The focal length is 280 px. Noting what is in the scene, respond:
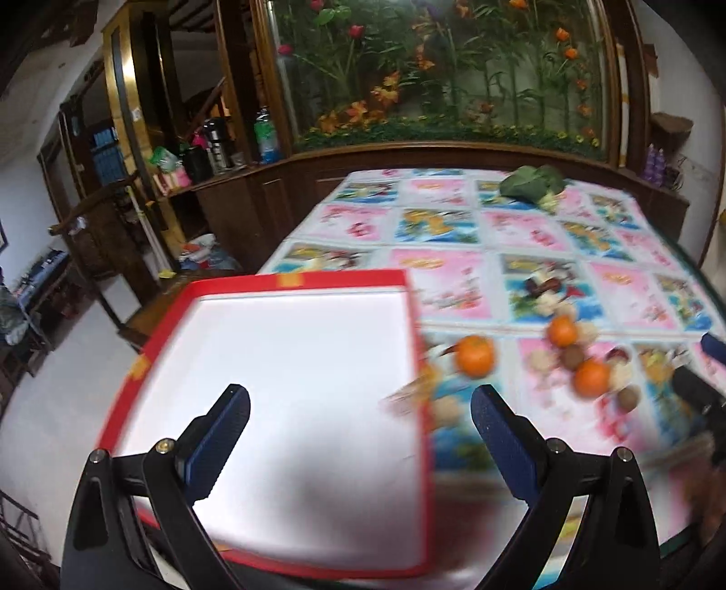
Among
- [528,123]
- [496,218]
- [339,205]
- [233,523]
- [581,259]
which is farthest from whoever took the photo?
[528,123]

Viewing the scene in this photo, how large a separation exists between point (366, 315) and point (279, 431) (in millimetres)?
136

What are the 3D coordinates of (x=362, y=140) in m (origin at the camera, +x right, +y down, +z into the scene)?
(0.013, -0.830, 1.221)

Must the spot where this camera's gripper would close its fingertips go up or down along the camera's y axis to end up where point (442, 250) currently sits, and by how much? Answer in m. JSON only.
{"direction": "up", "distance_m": 0.110}

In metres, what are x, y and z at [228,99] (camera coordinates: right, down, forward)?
(-0.724, -1.144, 1.100)

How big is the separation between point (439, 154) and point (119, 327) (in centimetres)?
155.4

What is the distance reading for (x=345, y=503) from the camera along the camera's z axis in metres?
0.14

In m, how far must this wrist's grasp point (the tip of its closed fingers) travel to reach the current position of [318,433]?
0.08

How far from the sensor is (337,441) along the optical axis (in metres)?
0.18

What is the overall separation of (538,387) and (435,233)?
10.69 inches

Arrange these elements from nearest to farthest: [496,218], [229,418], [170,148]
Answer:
[229,418]
[496,218]
[170,148]

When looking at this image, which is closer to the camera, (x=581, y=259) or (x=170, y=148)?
(x=581, y=259)

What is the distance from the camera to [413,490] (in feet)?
0.49

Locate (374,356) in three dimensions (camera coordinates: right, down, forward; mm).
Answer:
(12, 42, 233)

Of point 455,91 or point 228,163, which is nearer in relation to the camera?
point 455,91

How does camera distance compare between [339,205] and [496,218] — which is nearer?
[496,218]

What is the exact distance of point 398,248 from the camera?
37.4 cm

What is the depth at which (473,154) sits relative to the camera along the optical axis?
1.09 meters

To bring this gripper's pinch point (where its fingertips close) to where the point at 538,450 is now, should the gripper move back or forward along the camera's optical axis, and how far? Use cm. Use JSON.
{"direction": "back", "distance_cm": 6.8}

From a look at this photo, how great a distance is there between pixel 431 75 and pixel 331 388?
4.615 ft

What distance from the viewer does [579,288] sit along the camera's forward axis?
0.856 feet

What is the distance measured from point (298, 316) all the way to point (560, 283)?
292 millimetres

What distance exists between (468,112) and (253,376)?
142.5 cm

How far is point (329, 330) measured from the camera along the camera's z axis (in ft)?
0.86

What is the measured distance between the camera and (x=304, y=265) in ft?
1.19

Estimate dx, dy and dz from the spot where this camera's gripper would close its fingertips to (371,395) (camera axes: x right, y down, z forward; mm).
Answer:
(9, 32, 75)

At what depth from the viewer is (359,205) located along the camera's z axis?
1.662 feet
